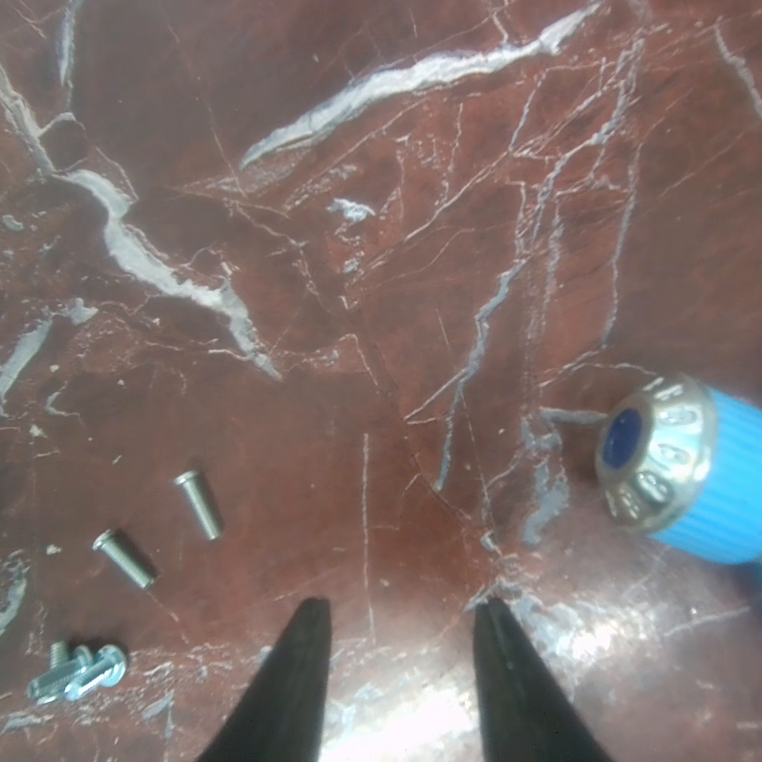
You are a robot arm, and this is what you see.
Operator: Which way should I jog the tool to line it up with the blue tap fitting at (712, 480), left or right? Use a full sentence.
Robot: In this image, the blue tap fitting at (712, 480) sits on the gripper's right.
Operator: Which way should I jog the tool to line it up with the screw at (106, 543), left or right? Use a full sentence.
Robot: In this image, the screw at (106, 543) sits on the gripper's left.
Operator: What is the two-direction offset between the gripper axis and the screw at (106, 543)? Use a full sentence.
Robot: The alignment correction needed for the screw at (106, 543) in the gripper's own frame is 10.2 cm left and 2.7 cm down.
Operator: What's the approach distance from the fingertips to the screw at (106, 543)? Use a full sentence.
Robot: The axial distance from the jaws to the screw at (106, 543) is 4.5 cm.
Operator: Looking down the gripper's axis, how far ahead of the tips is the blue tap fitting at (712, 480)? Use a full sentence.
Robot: The along-axis distance from the fingertips to the blue tap fitting at (712, 480) works out to 1.0 cm.
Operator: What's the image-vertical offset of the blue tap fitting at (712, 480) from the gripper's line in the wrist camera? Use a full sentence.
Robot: To bring the jaws onto the blue tap fitting at (712, 480) vertically in the wrist view, the gripper should travel 2.9 cm up.
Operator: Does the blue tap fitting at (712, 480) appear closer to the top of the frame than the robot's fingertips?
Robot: Yes.
